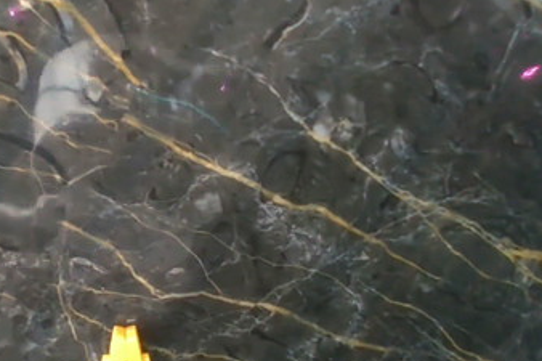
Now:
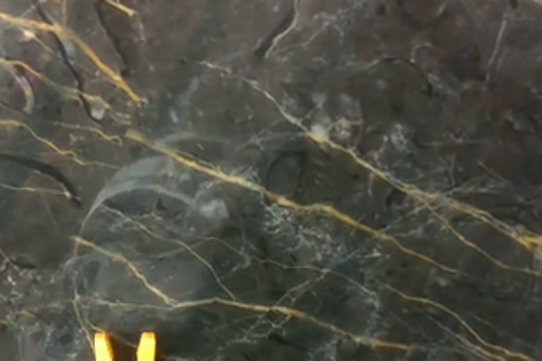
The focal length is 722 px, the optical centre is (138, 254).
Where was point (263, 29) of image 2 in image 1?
[273, 20]
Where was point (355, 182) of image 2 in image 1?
[351, 184]
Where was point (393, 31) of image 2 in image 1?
[405, 33]
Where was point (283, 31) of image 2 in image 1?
[293, 23]
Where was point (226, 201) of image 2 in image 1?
[221, 195]
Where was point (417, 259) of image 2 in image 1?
[404, 264]
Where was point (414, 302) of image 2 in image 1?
[396, 306]
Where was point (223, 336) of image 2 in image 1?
[206, 329]
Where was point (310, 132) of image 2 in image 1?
[311, 131]
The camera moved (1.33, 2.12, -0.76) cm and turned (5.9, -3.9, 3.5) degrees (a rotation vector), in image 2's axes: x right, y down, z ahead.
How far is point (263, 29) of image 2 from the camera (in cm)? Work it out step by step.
In image 1: (273, 20)
Lens distortion: small
Without the rotation = (273, 20) rotated by (-5.9, 3.9, -3.5) degrees = (308, 88)
Shift in y = 88 - 29 = 59 px
Pixels from centre = 88 - 254 = -166 px
Depth = (focal length * move down - pixels from centre * move ahead) / shift = (722 * 2.12 - (-166) * (-0.76)) / 59 = (1530.64 - 126.16) / 59 = 1404.48 / 59 = 23.8 cm
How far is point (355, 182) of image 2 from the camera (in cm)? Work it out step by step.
In image 1: (351, 184)
Lens distortion: small
Without the rotation = (351, 184) rotated by (-5.9, 3.9, -3.5) degrees = (402, 243)
Shift in y = 243 - 182 = 61 px
Pixels from centre = 243 - 254 = -11 px
Depth = (focal length * move down - pixels from centre * move ahead) / shift = (722 * 2.12 - (-11) * (-0.76)) / 61 = (1530.64 - 8.36) / 61 = 1522.28 / 61 = 25.0 cm
